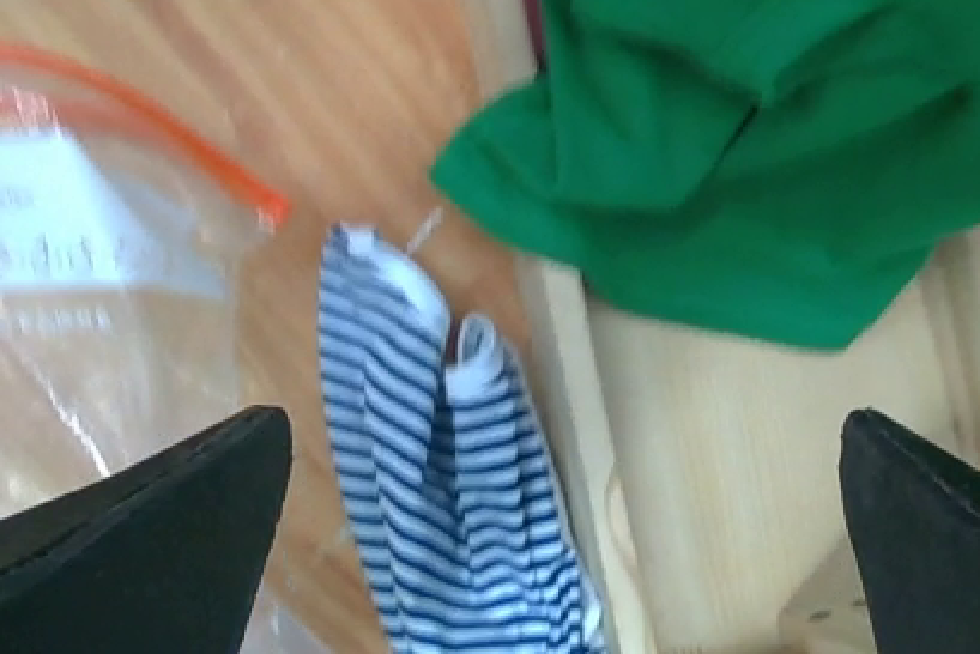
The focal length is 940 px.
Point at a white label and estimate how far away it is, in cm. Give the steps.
Location: (3, 212)
Endpoints: (52, 133), (57, 291)
Apparent size = √((57 − 52)² + (291 − 133)²) = 158 px
True size ≈ 5.4 cm
Depth = focal length × true size / apparent size = 940 × 5.4 / 158 = 32.1 cm
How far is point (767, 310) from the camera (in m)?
0.479
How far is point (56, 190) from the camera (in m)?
0.315
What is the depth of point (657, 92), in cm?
40.5
